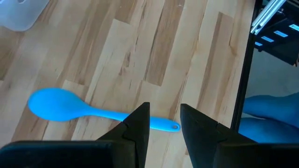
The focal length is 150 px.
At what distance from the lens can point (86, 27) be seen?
0.287 m

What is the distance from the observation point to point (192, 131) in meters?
0.082

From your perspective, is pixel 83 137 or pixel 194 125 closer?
pixel 194 125

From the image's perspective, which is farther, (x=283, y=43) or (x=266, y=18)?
(x=283, y=43)

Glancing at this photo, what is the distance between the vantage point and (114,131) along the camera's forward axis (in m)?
0.065

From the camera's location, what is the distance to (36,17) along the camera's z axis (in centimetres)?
26.8

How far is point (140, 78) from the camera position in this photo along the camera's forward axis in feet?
0.994

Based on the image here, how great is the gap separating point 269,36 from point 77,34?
59.8 cm

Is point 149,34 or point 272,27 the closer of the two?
point 149,34

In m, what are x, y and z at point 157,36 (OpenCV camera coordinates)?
(0.015, -0.103, 0.319)

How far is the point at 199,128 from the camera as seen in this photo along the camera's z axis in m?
0.073

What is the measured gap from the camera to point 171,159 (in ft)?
0.996

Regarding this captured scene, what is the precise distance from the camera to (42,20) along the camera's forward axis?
10.65 inches

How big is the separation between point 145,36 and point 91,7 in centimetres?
11.7

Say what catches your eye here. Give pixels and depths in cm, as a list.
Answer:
- spoon (86,110): 26.8 cm

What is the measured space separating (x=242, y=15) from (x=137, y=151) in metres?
0.443

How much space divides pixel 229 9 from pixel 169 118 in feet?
0.997

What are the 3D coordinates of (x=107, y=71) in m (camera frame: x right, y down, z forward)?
(-0.083, -0.026, 0.289)
